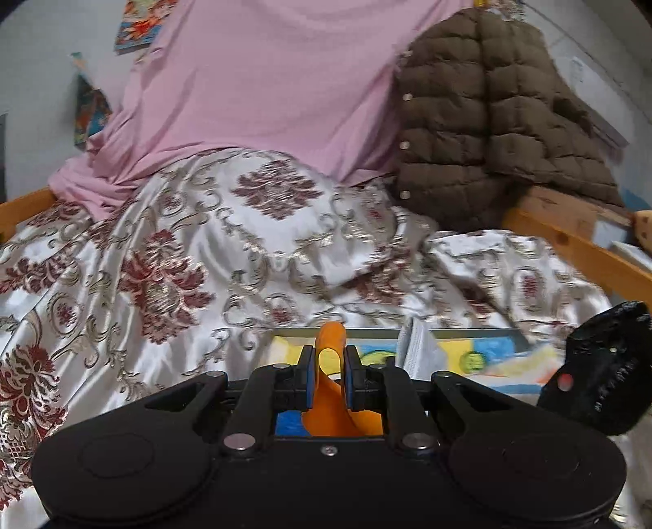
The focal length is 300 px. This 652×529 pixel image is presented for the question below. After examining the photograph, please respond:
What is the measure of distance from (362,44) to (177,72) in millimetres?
601

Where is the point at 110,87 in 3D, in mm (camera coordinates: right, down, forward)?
(-749, -661, 674)

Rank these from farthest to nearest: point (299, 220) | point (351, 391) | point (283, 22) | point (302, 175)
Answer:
point (283, 22) > point (302, 175) > point (299, 220) > point (351, 391)

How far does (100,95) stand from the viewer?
2.195 feet

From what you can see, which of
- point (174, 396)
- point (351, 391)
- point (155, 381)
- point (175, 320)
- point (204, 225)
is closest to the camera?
point (174, 396)

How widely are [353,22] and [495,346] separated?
1.05m

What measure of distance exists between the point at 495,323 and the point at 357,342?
0.24m

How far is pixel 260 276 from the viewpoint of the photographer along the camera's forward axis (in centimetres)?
47.8

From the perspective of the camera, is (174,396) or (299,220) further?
(299,220)

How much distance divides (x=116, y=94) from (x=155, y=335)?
0.91 m

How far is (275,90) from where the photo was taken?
0.79 meters

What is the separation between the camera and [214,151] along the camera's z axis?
0.67 metres

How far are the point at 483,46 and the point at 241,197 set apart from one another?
0.69 metres

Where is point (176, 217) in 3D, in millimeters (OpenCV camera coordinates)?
(-270, -112, 482)

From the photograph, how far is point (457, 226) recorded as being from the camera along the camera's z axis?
2.260ft

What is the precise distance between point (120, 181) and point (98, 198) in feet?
0.24

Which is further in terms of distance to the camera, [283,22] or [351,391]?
[283,22]

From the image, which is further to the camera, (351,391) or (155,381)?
(155,381)

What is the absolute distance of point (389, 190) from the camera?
880 millimetres

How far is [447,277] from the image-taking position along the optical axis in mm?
565

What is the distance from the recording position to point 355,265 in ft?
1.71

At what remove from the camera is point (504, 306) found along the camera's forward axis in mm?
464

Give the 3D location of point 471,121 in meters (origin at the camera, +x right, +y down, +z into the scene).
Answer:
(0.338, -0.383, 0.600)
